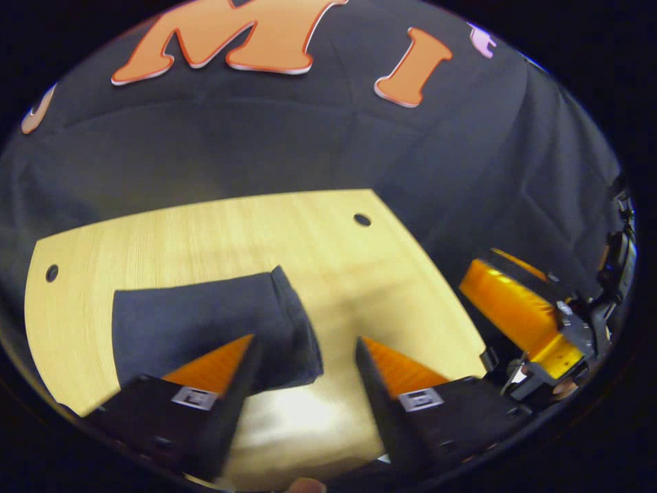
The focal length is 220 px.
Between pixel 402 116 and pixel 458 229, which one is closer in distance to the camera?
pixel 402 116

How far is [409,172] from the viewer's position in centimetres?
53.3

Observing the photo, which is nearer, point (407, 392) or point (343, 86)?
point (407, 392)

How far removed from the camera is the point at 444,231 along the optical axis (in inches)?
33.83

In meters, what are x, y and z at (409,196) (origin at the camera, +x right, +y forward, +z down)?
(0.268, 0.666, -0.185)

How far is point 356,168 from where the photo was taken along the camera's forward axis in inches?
18.29

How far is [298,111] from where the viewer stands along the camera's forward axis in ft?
0.92

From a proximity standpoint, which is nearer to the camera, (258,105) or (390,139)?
(258,105)

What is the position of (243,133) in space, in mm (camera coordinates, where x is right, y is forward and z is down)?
(-131, 288, -206)

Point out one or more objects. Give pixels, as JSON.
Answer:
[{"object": "desk", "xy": [198, 226]}]

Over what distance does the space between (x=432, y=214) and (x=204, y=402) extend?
923 millimetres

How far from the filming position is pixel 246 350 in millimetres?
120

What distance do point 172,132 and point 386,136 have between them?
387 millimetres

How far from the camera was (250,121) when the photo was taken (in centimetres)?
27.0

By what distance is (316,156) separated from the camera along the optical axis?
1.296ft

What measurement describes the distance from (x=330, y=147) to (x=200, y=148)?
0.24 m

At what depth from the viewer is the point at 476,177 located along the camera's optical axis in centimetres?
61.2

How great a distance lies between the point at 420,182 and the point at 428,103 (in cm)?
31.6
